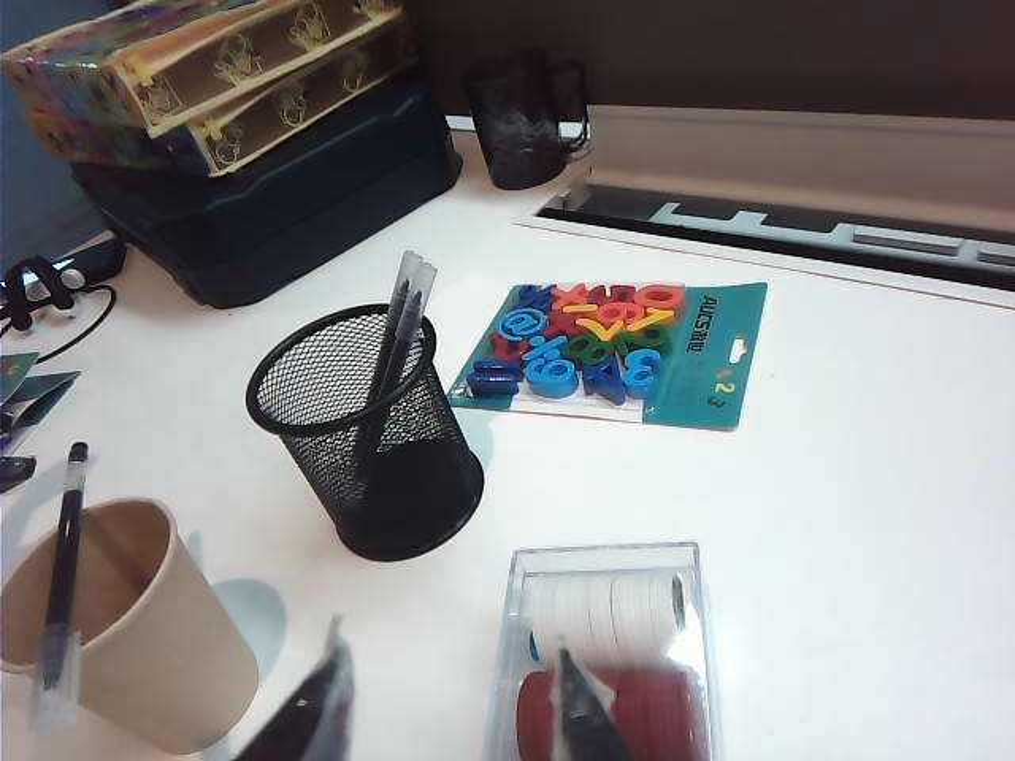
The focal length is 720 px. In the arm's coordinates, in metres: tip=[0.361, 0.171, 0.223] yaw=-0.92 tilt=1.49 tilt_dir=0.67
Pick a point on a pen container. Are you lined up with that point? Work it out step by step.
Pen container: at (389, 466)
Spot straight below the gripper: below the picture
Error right in the picture ≈ -0.084 m
Error up in the picture ≈ 0.186 m
Picture right, in the arm's axes = (cos(yaw), sin(yaw)) = (cos(-0.92), sin(-0.92)) = (0.606, -0.796)
Picture up, in the arm's axes = (-sin(yaw), cos(yaw)) = (0.796, 0.606)
Move = error right * picture right + error up * picture up = -0.084 * (0.606, -0.796) + 0.186 * (0.796, 0.606) = (0.097, 0.180) m
New position = tip + move = (0.361, 0.171) + (0.097, 0.180) = (0.458, 0.351) m
Distance to move = sqrt(0.097^2 + 0.180^2) = 0.204 m
Lined up (within 0.02 m)? 0.204 >= 0.02, so no
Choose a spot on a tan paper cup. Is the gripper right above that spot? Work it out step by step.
Tan paper cup: at (167, 661)
Spot straight below the gripper: below the picture
Error right in the picture ≈ -0.157 m
Error up in the picture ≈ 0.099 m
Picture right, in the arm's axes = (cos(yaw), sin(yaw)) = (cos(-0.92), sin(-0.92)) = (0.606, -0.796)
Picture up, in the arm's axes = (-sin(yaw), cos(yaw)) = (0.796, 0.606)
Move = error right * picture right + error up * picture up = -0.157 * (0.606, -0.796) + 0.099 * (0.796, 0.606) = (-0.016, 0.185) m
New position = tip + move = (0.361, 0.171) + (-0.016, 0.185) = (0.345, 0.356) m
Distance to move = sqrt((-0.016)^2 + 0.185^2) = 0.186 m
Lined up (within 0.02 m)? 0.186 >= 0.02, so no
